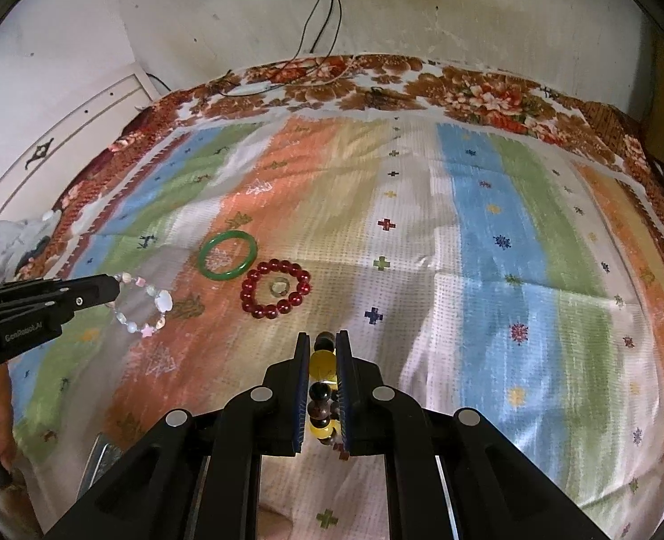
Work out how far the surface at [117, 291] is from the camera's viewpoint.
It's about 15.7 cm away.
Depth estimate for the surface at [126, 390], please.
Looks like 20.0 cm.
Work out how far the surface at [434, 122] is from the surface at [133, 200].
Best guess: 63.6 cm.
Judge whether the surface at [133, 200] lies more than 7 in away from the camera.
yep
